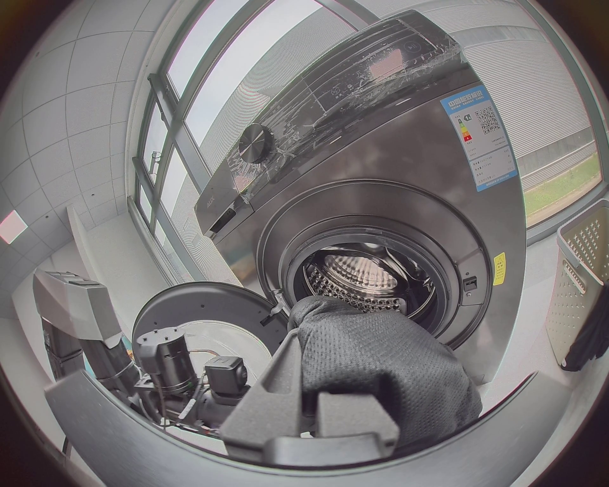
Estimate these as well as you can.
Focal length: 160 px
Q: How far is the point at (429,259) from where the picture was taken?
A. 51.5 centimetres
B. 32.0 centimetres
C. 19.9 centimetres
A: C. 19.9 centimetres
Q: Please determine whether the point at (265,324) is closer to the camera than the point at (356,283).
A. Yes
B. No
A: A. Yes
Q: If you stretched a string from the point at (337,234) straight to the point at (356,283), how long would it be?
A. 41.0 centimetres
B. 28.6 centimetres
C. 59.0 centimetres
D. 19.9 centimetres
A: A. 41.0 centimetres
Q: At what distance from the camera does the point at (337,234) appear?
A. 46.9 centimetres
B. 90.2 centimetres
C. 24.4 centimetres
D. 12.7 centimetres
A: C. 24.4 centimetres
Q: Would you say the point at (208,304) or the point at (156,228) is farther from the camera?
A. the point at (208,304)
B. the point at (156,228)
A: B. the point at (156,228)
